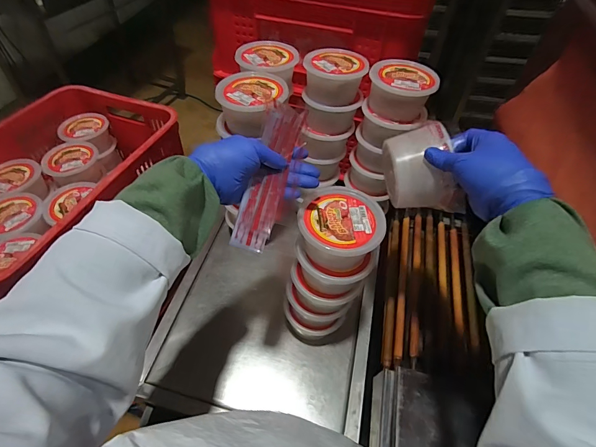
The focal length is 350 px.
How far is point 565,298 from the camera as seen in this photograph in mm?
295

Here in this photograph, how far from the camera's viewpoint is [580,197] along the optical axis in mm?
424

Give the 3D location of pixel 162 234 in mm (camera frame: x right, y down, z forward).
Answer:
(-132, 11, 332)

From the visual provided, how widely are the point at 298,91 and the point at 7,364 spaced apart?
64.5cm

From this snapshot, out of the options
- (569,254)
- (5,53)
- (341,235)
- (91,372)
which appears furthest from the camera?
(5,53)

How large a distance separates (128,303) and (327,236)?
26.2 cm

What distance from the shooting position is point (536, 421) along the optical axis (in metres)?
0.267

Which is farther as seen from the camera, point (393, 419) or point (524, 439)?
point (393, 419)

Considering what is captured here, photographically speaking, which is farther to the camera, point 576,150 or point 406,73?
point 406,73

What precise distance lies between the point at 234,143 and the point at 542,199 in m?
0.307

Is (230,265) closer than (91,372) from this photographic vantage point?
No

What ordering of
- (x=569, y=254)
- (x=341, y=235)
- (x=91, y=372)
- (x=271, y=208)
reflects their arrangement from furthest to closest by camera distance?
1. (x=341, y=235)
2. (x=271, y=208)
3. (x=569, y=254)
4. (x=91, y=372)

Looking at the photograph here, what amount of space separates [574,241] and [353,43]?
2.095 feet

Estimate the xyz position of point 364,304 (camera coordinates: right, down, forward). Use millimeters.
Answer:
(137, 171, 750)

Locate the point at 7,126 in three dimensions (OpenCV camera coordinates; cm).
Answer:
(-65.3, -21.9, 73.8)

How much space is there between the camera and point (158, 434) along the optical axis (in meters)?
0.215

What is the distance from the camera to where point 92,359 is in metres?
0.253

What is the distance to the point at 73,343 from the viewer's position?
0.250 metres

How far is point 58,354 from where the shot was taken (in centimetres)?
24.1

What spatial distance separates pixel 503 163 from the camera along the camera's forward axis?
358mm

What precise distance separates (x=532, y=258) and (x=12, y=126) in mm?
984

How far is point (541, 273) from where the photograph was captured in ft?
1.020

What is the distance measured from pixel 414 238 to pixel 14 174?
89.1 centimetres
